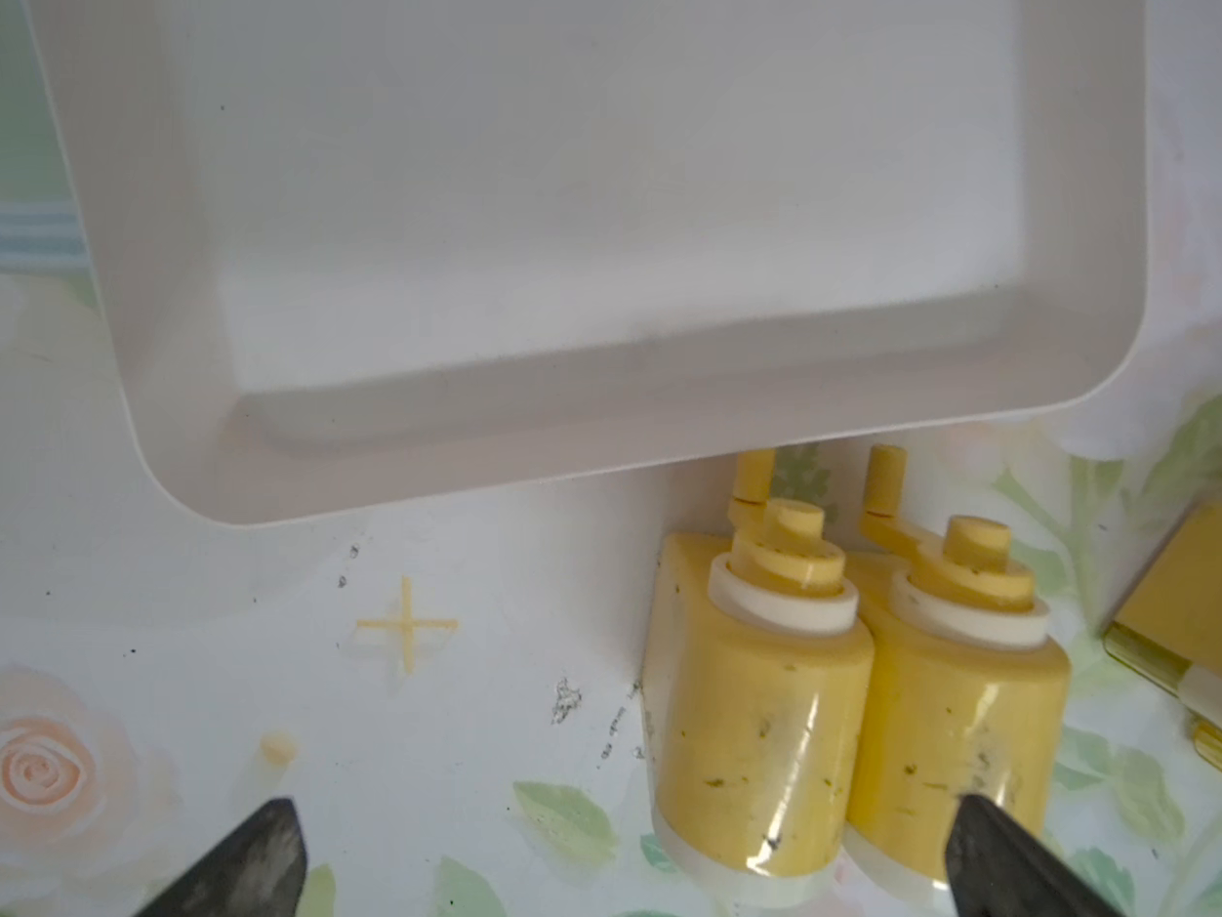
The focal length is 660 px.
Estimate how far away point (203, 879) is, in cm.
7.7
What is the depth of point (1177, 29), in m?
0.199
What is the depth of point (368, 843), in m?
0.237
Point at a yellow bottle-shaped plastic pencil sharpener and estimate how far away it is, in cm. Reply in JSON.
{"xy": [761, 649], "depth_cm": 14.7}
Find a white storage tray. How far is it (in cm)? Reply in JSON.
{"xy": [540, 186], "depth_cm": 20.0}
